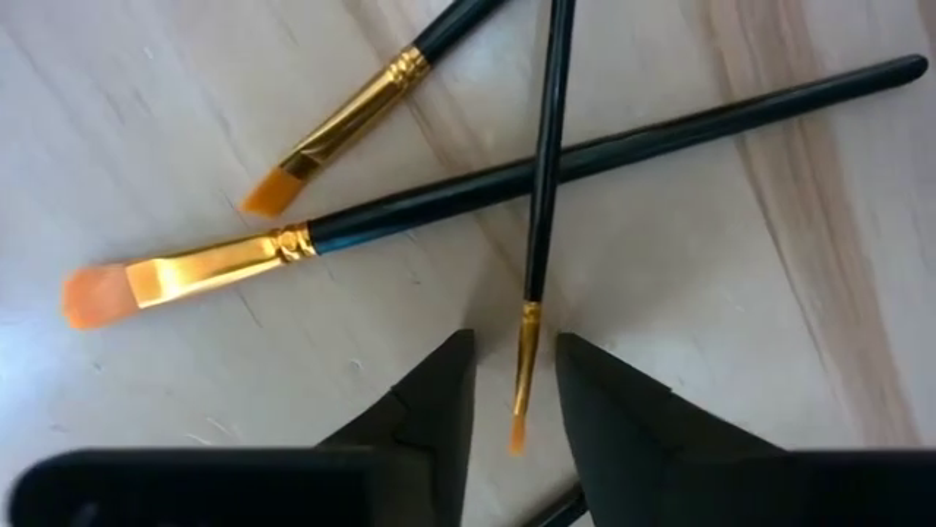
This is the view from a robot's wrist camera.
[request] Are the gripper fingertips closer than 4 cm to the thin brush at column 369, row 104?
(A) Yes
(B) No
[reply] (B) No
